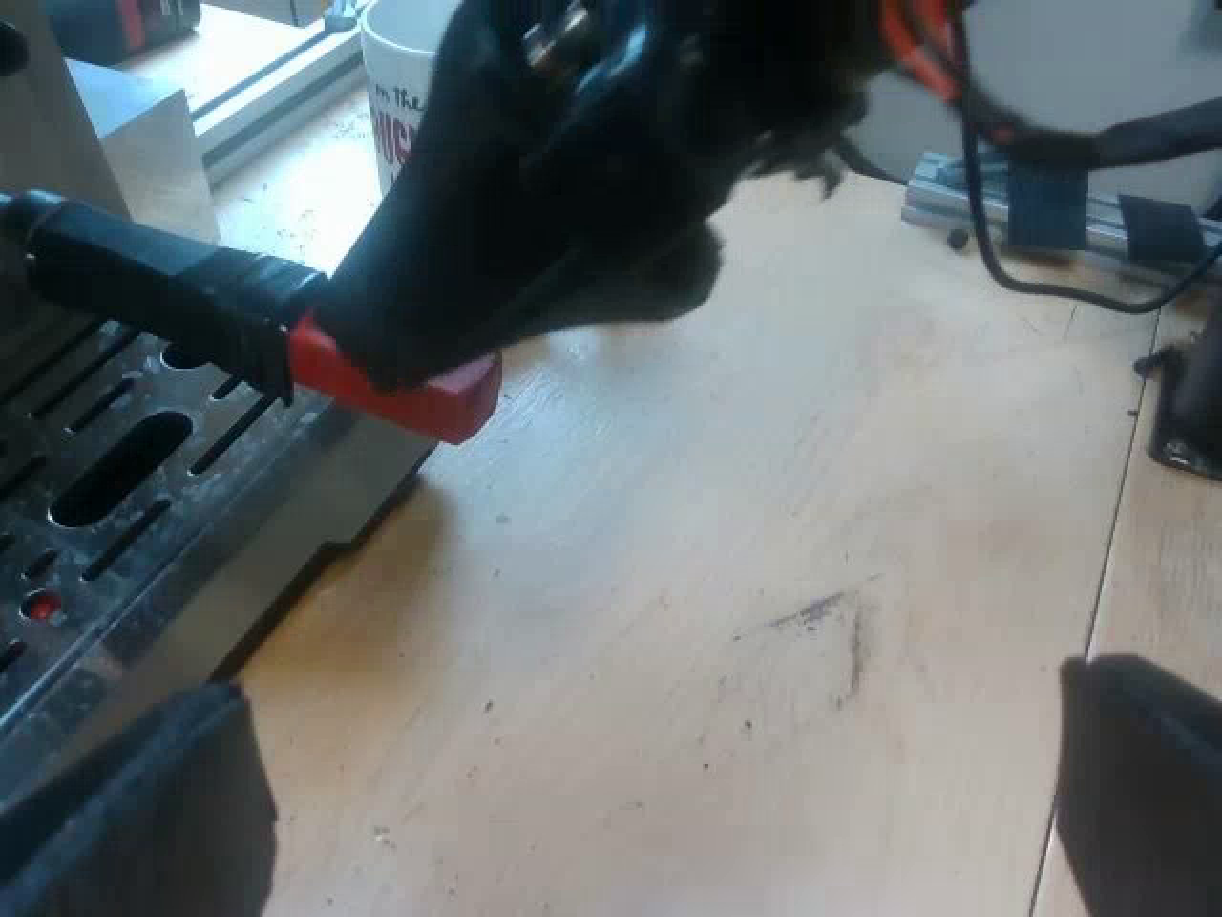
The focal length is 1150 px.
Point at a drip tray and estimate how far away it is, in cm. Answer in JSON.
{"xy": [115, 478], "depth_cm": 37.0}
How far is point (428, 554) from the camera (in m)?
0.42
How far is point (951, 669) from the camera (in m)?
0.40
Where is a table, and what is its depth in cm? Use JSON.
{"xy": [764, 574], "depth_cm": 42.4}
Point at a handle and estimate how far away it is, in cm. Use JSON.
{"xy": [172, 287], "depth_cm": 27.4}
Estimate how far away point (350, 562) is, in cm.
41.9
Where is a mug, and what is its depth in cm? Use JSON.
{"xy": [401, 77], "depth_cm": 51.4}
